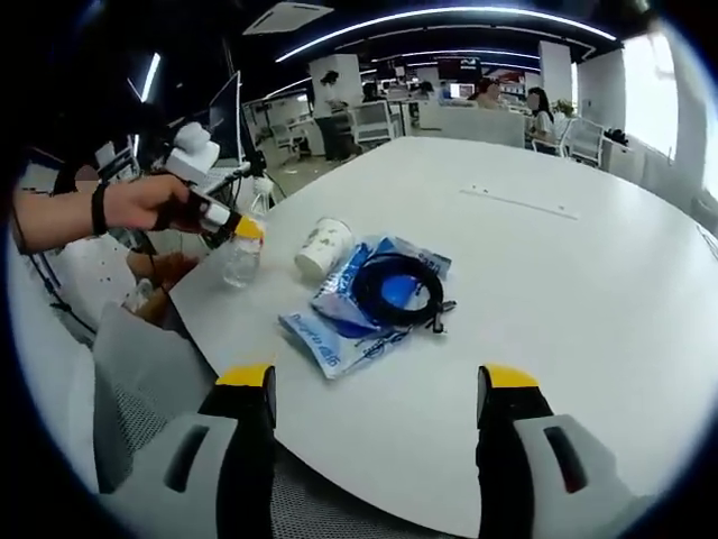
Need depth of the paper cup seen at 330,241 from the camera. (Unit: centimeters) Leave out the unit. 33.6
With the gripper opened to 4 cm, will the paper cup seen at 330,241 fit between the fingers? no
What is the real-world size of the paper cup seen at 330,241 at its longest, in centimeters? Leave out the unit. 9.8
